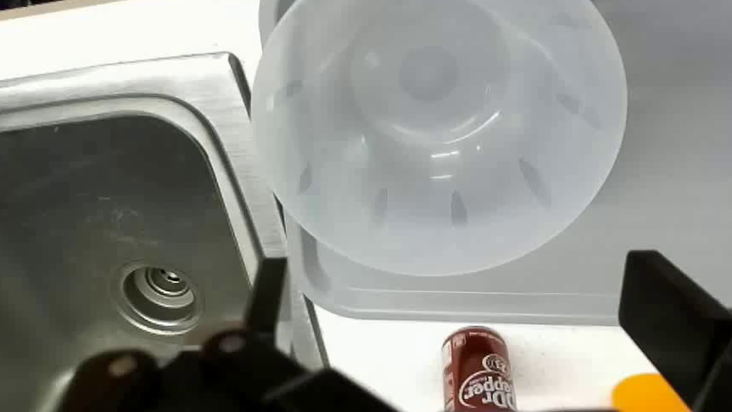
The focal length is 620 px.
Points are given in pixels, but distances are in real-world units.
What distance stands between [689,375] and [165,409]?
0.347 ft

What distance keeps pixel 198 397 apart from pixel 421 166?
0.350 m

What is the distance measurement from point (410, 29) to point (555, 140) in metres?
0.114

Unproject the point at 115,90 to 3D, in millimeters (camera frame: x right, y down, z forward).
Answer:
(-178, -82, 434)

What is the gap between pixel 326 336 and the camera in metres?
0.561

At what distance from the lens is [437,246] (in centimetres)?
40.8

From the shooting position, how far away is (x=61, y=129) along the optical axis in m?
0.604

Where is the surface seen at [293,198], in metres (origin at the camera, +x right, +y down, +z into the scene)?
(-0.045, -0.005, 0.385)

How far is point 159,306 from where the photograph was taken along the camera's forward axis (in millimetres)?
757

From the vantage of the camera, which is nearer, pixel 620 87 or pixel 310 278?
pixel 620 87

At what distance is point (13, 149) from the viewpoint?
2.034ft

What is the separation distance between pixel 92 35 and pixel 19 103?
0.277ft

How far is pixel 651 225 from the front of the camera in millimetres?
469

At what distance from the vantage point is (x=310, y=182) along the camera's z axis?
0.402 m

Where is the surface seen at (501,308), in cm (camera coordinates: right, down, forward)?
(11.0, 8.4, 51.1)

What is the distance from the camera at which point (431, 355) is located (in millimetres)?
564

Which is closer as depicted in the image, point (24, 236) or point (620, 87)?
point (620, 87)

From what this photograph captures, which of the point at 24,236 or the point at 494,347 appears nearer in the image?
the point at 494,347

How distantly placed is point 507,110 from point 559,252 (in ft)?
0.435

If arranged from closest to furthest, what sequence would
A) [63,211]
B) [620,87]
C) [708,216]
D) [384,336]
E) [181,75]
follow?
[620,87]
[181,75]
[708,216]
[384,336]
[63,211]

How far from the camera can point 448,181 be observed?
43.8 cm

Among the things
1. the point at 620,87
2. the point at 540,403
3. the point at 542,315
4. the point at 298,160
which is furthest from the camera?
the point at 540,403

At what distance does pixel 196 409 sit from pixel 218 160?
0.374 m
